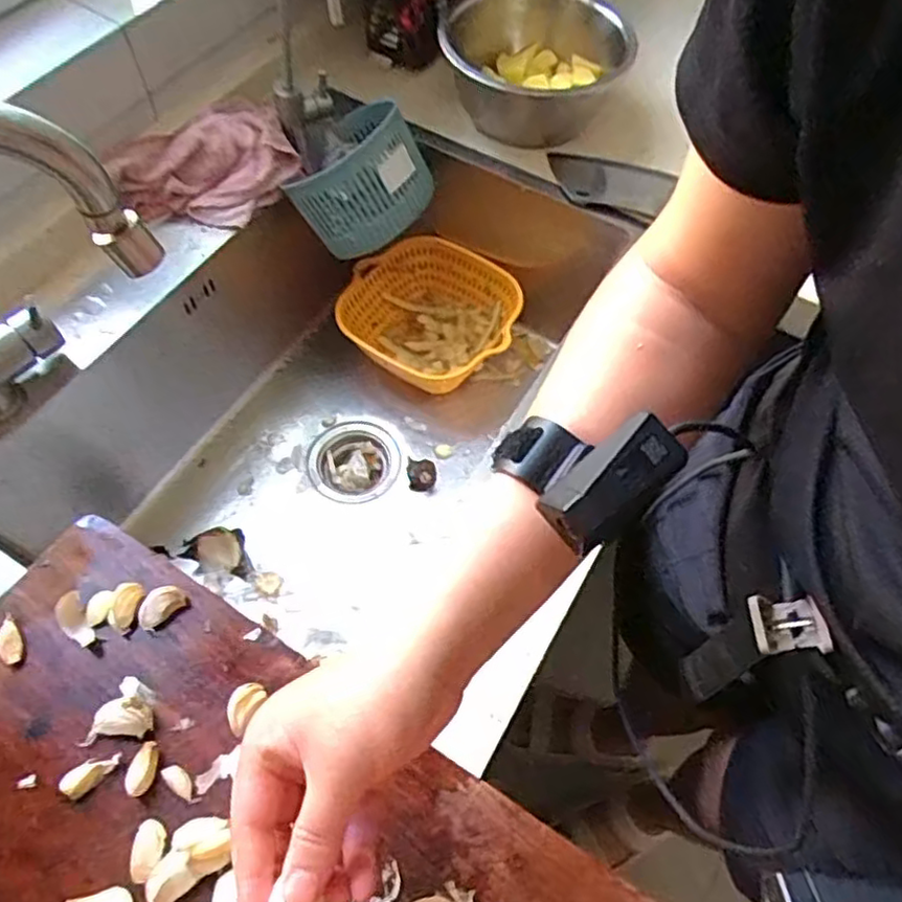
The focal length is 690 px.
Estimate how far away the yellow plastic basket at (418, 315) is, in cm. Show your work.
Endpoints: (355, 265), (507, 348)
Real size ≈ 21.8 cm
Apparent size = √((507 − 355)² + (348 − 265)²) = 173 px
Depth = focal length × real size ÷ apparent size = 690 × 21.8 ÷ 173 = 86.9 cm
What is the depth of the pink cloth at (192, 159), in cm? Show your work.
Endpoints: (126, 204), (287, 138)
Real size ≈ 17.5 cm
Apparent size = √((287 − 126)² + (204 − 138)²) = 174 px
Depth = focal length × real size ÷ apparent size = 690 × 17.5 ÷ 174 = 69.4 cm
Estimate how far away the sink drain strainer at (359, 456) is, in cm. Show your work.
Endpoints: (304, 460), (402, 460)
Real size ≈ 11.9 cm
Apparent size = 402 − 304 = 98 px
Depth = focal length × real size ÷ apparent size = 690 × 11.9 ÷ 98 = 83.8 cm
